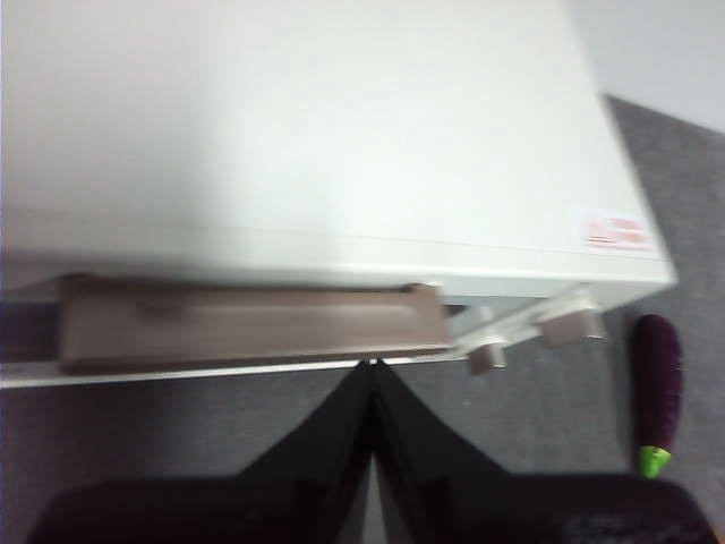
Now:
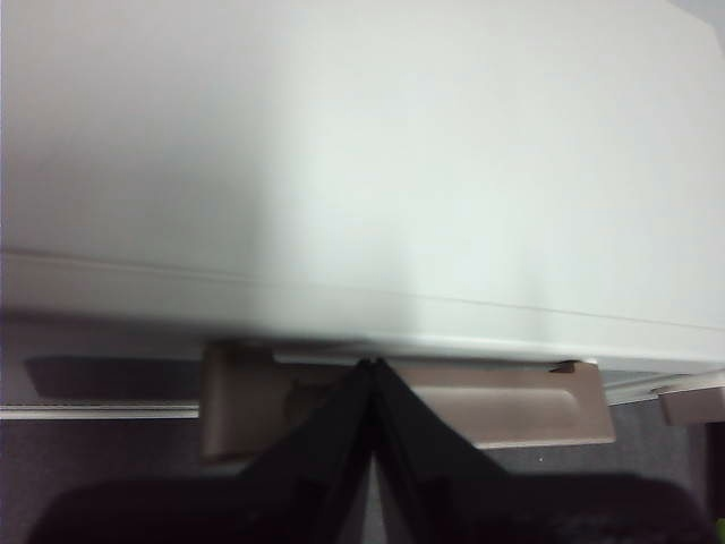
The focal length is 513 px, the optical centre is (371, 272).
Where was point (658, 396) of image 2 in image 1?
[538, 325]
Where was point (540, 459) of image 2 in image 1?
[463, 403]
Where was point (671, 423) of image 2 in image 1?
[545, 346]
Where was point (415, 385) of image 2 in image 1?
[252, 303]
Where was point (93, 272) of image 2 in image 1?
out of view
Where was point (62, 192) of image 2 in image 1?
out of view
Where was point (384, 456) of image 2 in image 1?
on the gripper
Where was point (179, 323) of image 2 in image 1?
[20, 254]
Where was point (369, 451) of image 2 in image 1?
on the gripper
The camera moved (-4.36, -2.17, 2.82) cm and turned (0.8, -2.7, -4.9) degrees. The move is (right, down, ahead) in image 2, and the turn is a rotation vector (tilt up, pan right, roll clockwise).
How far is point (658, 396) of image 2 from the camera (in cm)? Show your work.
Match in image 1: (538, 325)
Lens distortion: small
Without the rotation = (538, 325) rotated by (-0.8, 2.7, 4.9) degrees = (560, 349)
Parallax in x = 560 − 658 = -98 px
Pixels from centre = 560 − 371 = 189 px
Depth = (focal length × move right − pixels from centre × move ahead) ÷ parallax = (513 × (-4.36) − 189 × 2.82) ÷ (-98) = (-2236.68 − 532.98) ÷ (-98) = -2769.66 ÷ (-98) = 28.3 cm
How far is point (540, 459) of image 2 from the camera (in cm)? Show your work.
Match in image 1: (463, 403)
Lens distortion: small
Without the rotation = (463, 403) rotated by (-0.8, 2.7, 4.9) degrees = (477, 420)
Parallax in x = 477 − 540 = -63 px
Pixels from centre = 477 − 371 = 106 px
Depth = (focal length × move right − pixels from centre × move ahead) ÷ parallax = (513 × (-4.36) − 106 × 2.82) ÷ (-63) = (-2236.68 − 298.92) ÷ (-63) = -2535.6 ÷ (-63) = 40.2 cm
